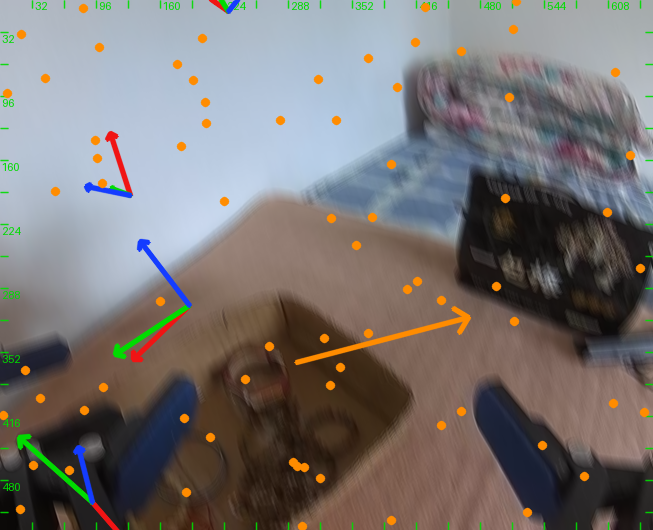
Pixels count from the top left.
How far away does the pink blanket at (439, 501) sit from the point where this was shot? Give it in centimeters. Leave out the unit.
19.7
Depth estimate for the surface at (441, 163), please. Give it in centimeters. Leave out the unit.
80.6
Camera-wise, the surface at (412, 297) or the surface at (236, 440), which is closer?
surface at (236, 440)
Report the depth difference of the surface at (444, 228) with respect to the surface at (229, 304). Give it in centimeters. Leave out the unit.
13.2
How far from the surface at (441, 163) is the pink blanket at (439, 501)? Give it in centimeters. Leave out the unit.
78.2
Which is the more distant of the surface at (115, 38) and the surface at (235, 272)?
surface at (235, 272)
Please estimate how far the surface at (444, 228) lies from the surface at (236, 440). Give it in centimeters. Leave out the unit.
43.7
